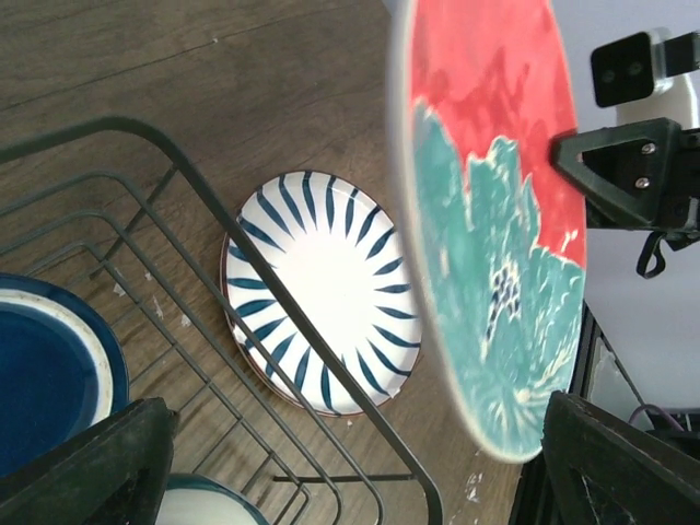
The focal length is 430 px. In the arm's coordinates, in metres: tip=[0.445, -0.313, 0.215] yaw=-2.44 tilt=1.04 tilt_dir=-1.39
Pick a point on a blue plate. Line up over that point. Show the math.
Blue plate: pixel (44, 372)
Where the gripper would land: (122, 441)
Error right in the image ~ -0.053 m
Error up in the image ~ 0.018 m
Image right, in the arm's axes = (cos(yaw), sin(yaw)) = (cos(-2.44), sin(-2.44)) = (-0.764, -0.645)
Image up, in the arm's axes = (-sin(yaw), cos(yaw)) = (0.645, -0.764)
Move = error right * image right + error up * image up = -0.053 * (-0.764, -0.645) + 0.018 * (0.645, -0.764) = (0.052, 0.020) m
New position = tip + move = (0.445, -0.313) + (0.052, 0.020) = (0.497, -0.293) m
Length of the move = sqrt(0.052**2 + 0.020**2) = 0.056 m
Lined up already (within 0.02 m)? 0.056 >= 0.02, so no
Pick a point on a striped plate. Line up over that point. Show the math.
Striped plate: pixel (317, 295)
Where the gripper would land: (122, 441)
Error right in the image ~ 0.123 m
Error up in the image ~ 0.111 m
Image right, in the arm's axes = (cos(yaw), sin(yaw)) = (cos(-2.44), sin(-2.44)) = (-0.764, -0.645)
Image up, in the arm's axes = (-sin(yaw), cos(yaw)) = (0.645, -0.764)
Move = error right * image right + error up * image up = 0.123 * (-0.764, -0.645) + 0.111 * (0.645, -0.764) = (-0.022, -0.164) m
New position = tip + move = (0.445, -0.313) + (-0.022, -0.164) = (0.423, -0.477) m
Length of the move = sqrt((-0.022)**2 + (-0.164)**2) = 0.165 m
Lined up already (within 0.02 m)? 0.165 >= 0.02, so no
